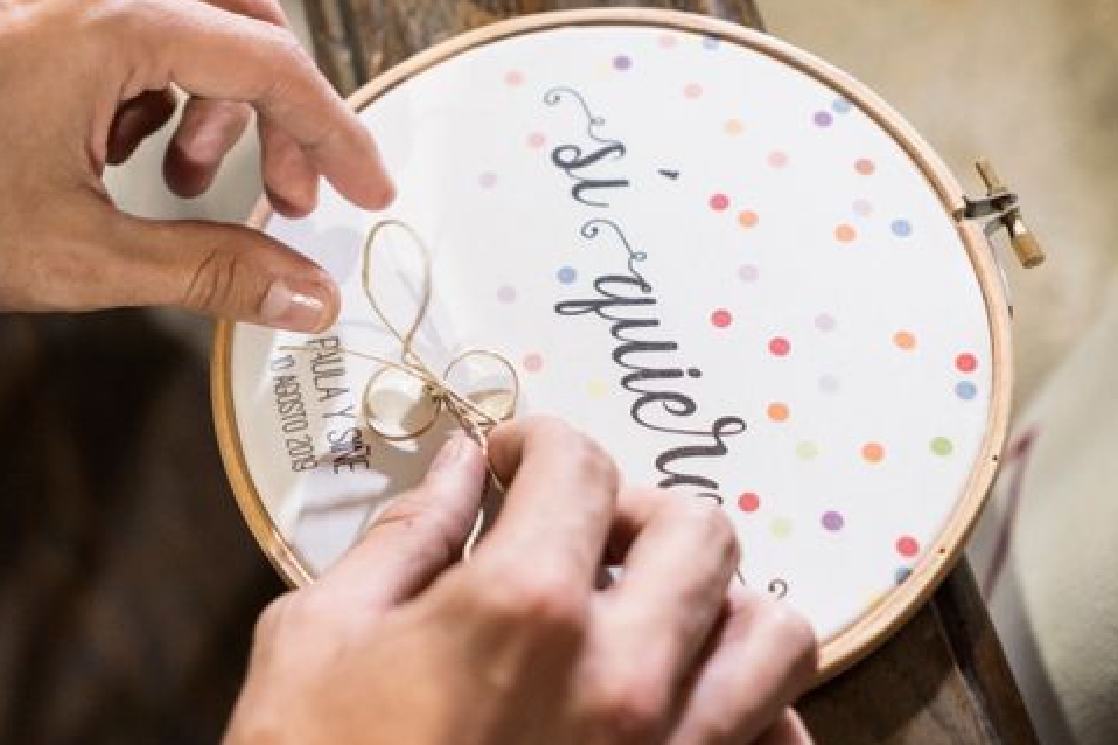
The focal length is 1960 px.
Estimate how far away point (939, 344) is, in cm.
48.4
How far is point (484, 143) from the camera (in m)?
0.522
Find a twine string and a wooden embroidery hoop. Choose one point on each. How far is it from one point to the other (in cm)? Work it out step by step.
Twine string: at (423, 372), depth ≈ 48.9 cm
Wooden embroidery hoop: at (890, 127), depth ≈ 51.2 cm
Offset in the image plane ≈ 13.8 cm
Depth offset = 51.2 - 48.9 = 2.3 cm
Straight-line distance = sqrt(offset in the image plane^2 + depth offset^2) = sqrt(13.8^2 + 2.3^2) = 14.0 cm
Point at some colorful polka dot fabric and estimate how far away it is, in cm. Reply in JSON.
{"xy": [659, 300], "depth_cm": 49.6}
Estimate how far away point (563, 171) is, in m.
0.515
